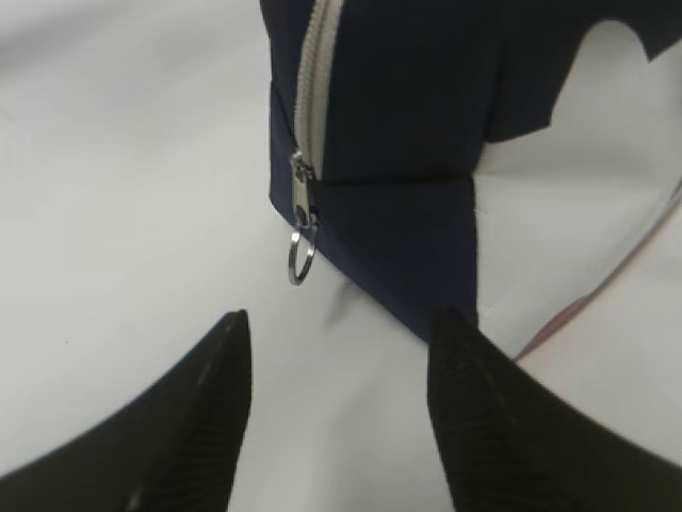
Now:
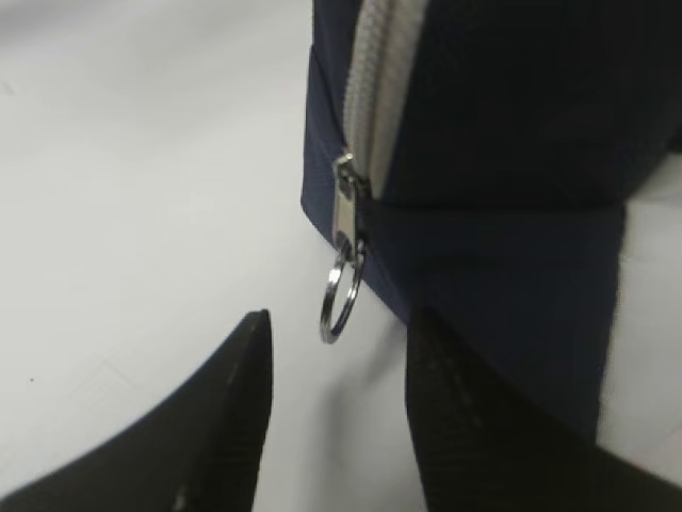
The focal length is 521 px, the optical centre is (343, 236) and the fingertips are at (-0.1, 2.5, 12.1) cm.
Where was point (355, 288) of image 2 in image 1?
[312, 250]
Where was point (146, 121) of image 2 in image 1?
[137, 131]
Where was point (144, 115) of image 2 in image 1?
[135, 127]
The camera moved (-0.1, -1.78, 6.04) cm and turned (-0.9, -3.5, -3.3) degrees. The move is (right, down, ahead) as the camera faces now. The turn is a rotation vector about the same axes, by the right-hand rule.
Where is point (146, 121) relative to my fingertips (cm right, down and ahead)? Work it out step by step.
Match in image 1: (137, 131)
Lens distortion: small
Without the rotation = (137, 131) rotated by (0.9, 3.5, 3.3) degrees = (179, 114)
Shift in x = 179 - 146 = 33 px
Pixels from centre = 179 - 343 = -164 px
Depth = (focal length × move right - pixels from centre × move ahead) / shift = (521 × (-0.1) - (-164) × 6.04) / 33 = (-52.1 - (-990.56)) / 33 = 938.46 / 33 = 28.4 cm
Right of the camera = (x - centre x) × depth / focal length = (146 - 343) × 28.4 / 521 = -10.7 cm
Down from the camera = (y - centre y) × depth / focal length = (121 - 236) × 28.4 / 521 = -6.3 cm
From the fingertips = (right, down, depth) - fingertips = (-10.7, -6.3, 28.4) - (-0.1, 2.5, 12.1) = (-10.6, -8.8, 16.3) cm
Between the fingers? no
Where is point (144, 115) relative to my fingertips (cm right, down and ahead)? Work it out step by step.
Match in image 1: (135, 127)
Lens distortion: small
Without the rotation = (135, 127) rotated by (0.9, 3.5, 3.3) degrees = (177, 110)
Shift in x = 177 - 144 = 33 px
Pixels from centre = 177 - 343 = -166 px
Depth = (focal length × move right - pixels from centre × move ahead) / shift = (521 × (-0.1) - (-166) × 6.04) / 33 = (-52.1 - (-1002.64)) / 33 = 950.54 / 33 = 28.8 cm
Right of the camera = (x - centre x) × depth / focal length = (144 - 343) × 28.8 / 521 = -11.0 cm
Down from the camera = (y - centre y) × depth / focal length = (115 - 236) × 28.8 / 521 = -6.7 cm
From the fingertips = (right, down, depth) - fingertips = (-11.0, -6.7, 28.8) - (-0.1, 2.5, 12.1) = (-10.9, -9.2, 16.7) cm
Between the fingers? no
